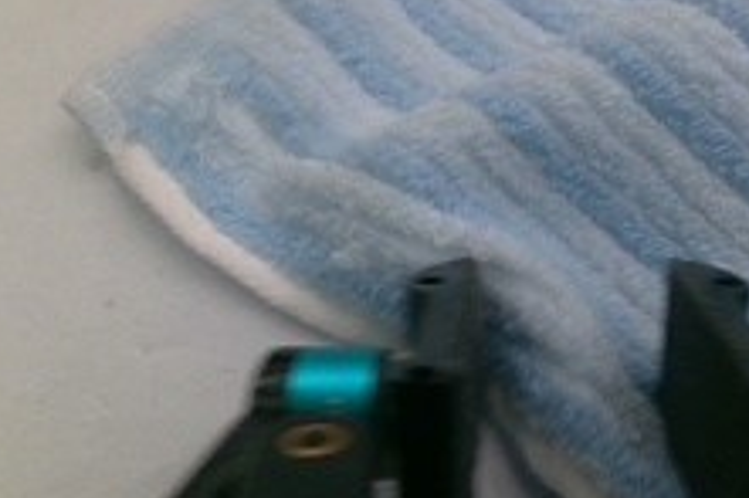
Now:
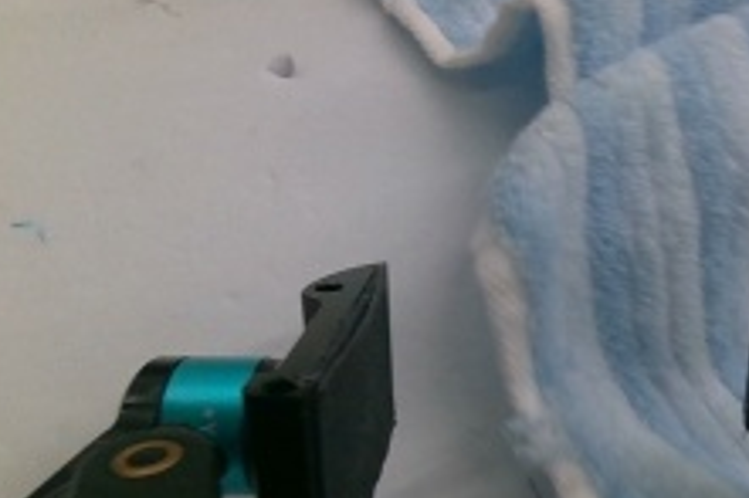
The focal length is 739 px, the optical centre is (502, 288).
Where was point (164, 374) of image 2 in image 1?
on the gripper
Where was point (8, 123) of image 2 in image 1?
out of view
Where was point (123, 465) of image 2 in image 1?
on the gripper
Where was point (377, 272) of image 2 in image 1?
on the gripper
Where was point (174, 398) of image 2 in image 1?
on the gripper
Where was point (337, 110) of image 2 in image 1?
out of view
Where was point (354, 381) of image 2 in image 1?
on the gripper
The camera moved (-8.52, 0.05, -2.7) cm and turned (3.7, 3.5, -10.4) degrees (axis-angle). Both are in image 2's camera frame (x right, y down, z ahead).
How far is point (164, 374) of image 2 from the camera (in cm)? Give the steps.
In image 1: it moves with the camera, so can't triangulate
Depth by eye ≈ 7.9 cm
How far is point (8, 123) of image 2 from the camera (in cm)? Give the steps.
In image 1: out of view, so can't triangulate
Depth by eye ≈ 13.8 cm
